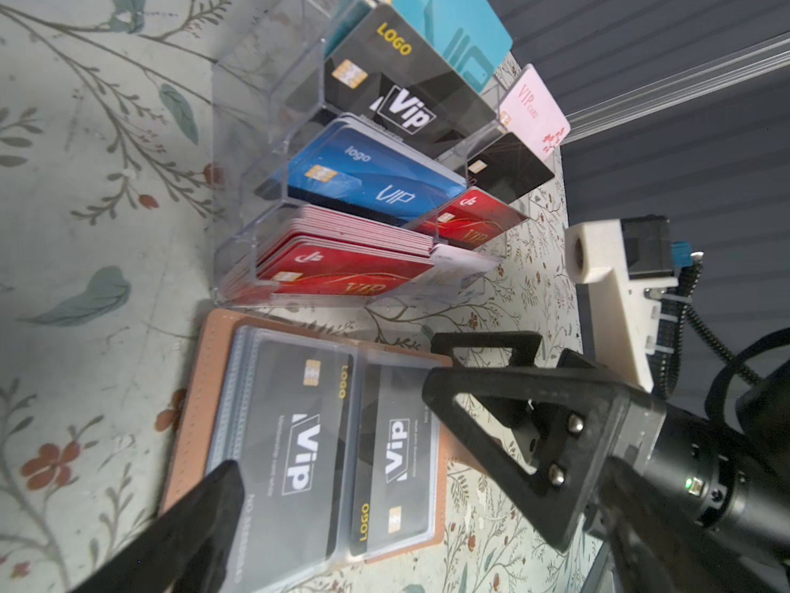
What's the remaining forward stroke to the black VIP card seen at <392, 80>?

97 mm

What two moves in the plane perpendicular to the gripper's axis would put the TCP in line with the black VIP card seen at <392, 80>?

left by 9 mm, up by 88 mm

